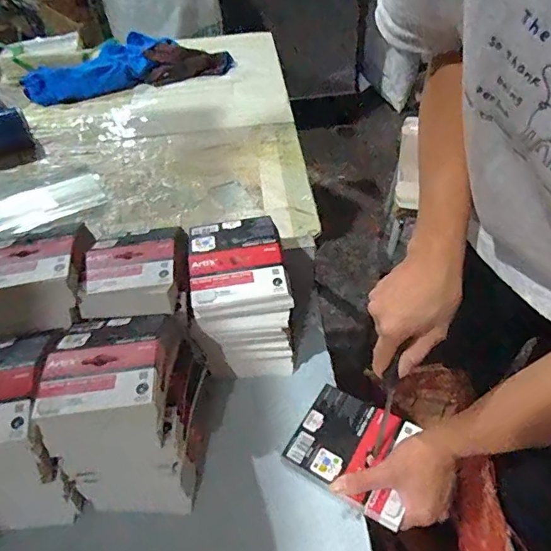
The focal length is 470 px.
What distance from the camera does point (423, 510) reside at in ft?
1.388

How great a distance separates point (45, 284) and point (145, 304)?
0.330 ft

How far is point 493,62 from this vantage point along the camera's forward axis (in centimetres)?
24.8

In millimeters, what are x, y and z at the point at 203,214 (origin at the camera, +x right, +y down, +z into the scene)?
(-104, -89, 682)

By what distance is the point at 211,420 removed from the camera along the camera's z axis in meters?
0.518

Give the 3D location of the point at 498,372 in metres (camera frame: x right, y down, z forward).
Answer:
(0.312, 0.135, 0.655)

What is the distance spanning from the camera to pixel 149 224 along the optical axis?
67.3cm

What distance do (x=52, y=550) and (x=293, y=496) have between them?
235mm

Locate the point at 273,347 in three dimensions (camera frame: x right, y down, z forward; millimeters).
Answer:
(-3, 83, 541)

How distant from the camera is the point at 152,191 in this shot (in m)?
0.728

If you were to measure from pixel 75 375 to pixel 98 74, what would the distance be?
2.486 ft

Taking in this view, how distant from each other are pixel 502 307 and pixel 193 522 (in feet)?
1.645

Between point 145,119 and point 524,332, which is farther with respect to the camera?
point 145,119

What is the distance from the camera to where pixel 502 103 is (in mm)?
258

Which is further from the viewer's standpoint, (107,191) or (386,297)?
(107,191)

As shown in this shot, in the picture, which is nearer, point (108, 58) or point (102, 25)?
point (108, 58)

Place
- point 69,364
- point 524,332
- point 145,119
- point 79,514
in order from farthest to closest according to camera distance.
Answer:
point 145,119 > point 524,332 > point 79,514 > point 69,364

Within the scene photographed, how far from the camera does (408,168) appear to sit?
108.5 centimetres

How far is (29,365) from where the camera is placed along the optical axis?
1.392 ft

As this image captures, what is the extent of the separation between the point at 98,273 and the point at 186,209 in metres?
0.222

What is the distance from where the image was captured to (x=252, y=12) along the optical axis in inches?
64.49

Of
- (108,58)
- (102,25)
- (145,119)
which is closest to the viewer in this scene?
(145,119)

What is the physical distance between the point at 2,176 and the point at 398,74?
1795 millimetres
